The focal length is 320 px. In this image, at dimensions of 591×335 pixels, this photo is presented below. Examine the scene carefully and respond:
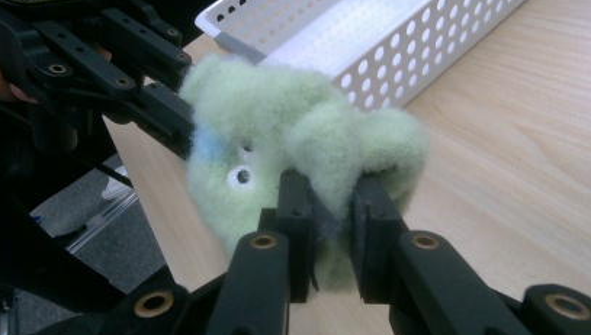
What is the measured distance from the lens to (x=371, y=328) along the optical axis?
0.591ft

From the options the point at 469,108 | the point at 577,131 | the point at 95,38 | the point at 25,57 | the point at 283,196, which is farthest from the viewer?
the point at 469,108

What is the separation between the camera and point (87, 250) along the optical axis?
3.962 ft

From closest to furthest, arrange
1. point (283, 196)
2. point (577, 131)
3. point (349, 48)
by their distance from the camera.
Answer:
1. point (283, 196)
2. point (577, 131)
3. point (349, 48)

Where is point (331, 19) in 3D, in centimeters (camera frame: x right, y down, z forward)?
(4.4, -17.8, 37.9)

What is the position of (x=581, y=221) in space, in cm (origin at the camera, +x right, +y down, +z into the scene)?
(15.9, 3.0, 17.3)

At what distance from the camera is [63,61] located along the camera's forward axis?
126 mm

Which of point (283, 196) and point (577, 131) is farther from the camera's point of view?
point (577, 131)

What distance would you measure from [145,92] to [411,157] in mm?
110

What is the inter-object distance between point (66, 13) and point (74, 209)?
152.3 cm

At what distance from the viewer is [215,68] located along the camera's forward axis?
0.133m

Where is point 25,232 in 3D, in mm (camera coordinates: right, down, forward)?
(-328, 80, 380)

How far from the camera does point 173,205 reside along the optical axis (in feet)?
0.967

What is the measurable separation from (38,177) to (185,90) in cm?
147.4

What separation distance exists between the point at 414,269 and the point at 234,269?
0.034 metres

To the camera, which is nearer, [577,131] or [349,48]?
[577,131]

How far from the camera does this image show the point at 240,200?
10.5cm

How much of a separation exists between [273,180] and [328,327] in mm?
130

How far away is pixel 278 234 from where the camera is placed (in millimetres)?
70

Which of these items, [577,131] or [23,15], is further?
[577,131]

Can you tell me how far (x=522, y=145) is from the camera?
21.0 centimetres

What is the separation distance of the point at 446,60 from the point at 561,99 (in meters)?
0.083

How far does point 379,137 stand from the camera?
0.297 feet
